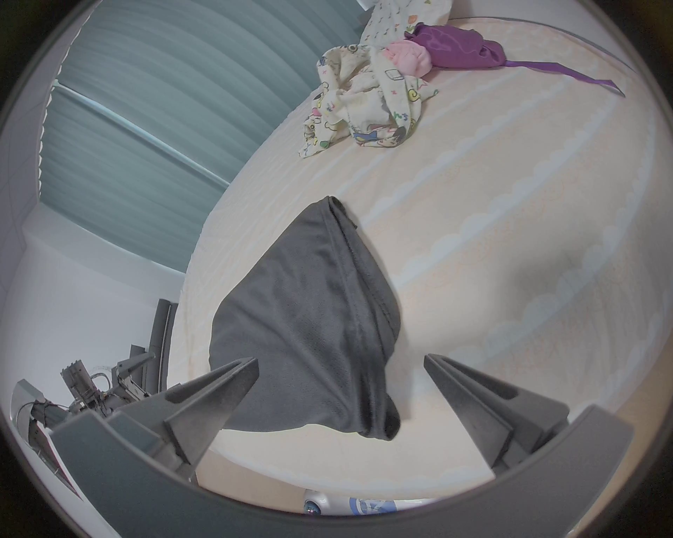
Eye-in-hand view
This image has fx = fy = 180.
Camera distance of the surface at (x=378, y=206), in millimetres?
It's 184 mm away.
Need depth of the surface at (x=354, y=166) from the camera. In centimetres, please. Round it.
About 24 cm.
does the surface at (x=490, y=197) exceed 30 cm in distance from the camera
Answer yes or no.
no
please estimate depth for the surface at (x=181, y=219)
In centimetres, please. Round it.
It's 153 cm away.
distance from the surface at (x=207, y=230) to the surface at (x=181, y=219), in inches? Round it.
40 in or so.
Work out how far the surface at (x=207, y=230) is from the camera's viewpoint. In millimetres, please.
I'd say 991 mm.
